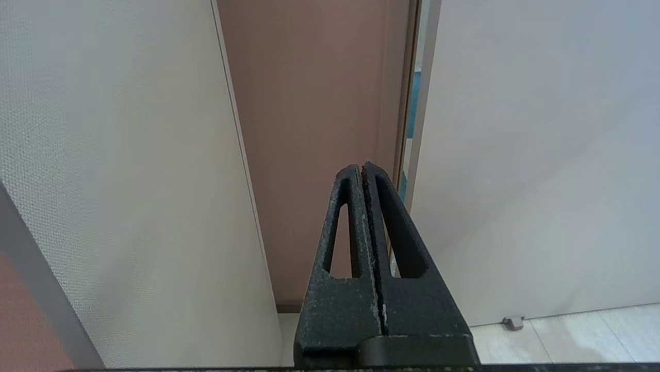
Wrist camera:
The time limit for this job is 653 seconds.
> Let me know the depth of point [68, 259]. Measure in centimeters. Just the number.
17.9
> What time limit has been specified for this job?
653 seconds
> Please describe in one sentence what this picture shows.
A black two-fingered gripper points toward a pinkish-brown vertical panel flanked by pale panels, with light-coloured flooring visible at the lower right.
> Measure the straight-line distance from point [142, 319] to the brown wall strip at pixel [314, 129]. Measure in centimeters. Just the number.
47.2
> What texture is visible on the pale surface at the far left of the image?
It has a fine, bumpy texture.
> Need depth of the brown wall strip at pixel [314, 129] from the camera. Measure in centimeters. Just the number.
65.3
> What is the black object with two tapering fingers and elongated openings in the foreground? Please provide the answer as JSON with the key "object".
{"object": "gripper"}
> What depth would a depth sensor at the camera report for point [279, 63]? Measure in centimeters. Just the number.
57.9
